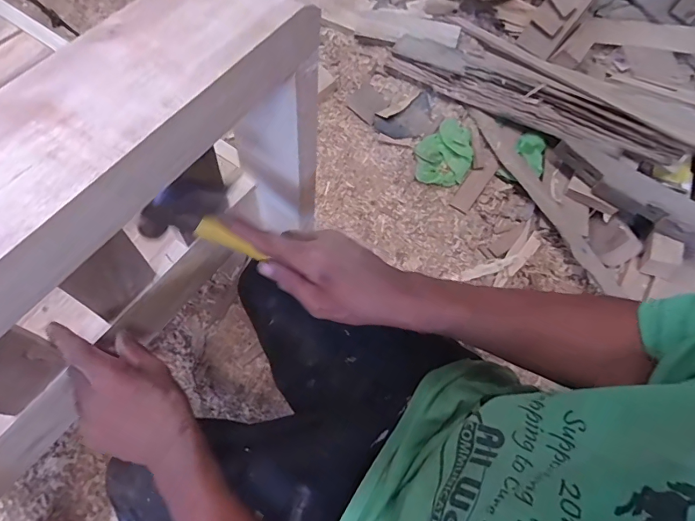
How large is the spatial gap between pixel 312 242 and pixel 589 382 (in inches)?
10.91

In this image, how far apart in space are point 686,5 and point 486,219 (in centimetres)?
80.9

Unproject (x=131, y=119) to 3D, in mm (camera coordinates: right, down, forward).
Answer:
(-128, -83, 246)

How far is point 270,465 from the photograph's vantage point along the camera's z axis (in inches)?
18.16

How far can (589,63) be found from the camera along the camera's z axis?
1.087m

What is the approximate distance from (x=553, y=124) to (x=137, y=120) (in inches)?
36.36

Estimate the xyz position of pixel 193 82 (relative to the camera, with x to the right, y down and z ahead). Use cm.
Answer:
(-9.7, -11.0, 26.1)

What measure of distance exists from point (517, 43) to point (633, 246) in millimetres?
555

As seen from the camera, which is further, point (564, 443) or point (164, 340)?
point (164, 340)

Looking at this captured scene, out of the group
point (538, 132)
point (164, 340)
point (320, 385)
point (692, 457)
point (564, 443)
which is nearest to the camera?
point (692, 457)

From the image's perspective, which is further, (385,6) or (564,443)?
(385,6)

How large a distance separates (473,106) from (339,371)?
737 millimetres

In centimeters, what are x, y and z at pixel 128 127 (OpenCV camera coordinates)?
(-12.9, -7.8, 24.4)

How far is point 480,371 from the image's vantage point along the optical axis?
1.698ft

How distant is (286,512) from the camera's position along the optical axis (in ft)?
1.482

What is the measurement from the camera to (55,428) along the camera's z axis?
491 millimetres

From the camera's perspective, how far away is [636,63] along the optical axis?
1103 mm

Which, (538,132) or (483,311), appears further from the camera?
(538,132)

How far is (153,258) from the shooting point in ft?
1.581

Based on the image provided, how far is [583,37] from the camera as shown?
1.105 m

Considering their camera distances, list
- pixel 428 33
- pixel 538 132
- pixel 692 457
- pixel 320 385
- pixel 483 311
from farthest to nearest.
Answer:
pixel 428 33
pixel 538 132
pixel 320 385
pixel 483 311
pixel 692 457

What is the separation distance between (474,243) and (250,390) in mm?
556

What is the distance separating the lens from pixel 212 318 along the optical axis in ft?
2.838
